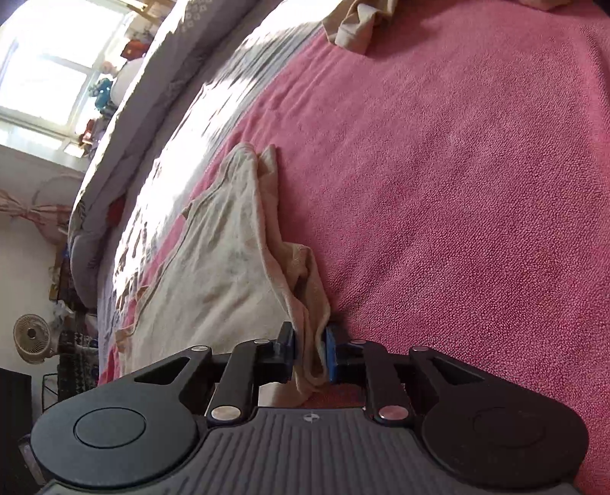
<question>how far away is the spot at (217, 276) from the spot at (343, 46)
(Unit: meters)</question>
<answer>0.241</answer>
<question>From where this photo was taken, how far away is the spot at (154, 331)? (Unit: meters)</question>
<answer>0.312</answer>
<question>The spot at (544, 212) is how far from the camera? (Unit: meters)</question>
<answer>0.095</answer>
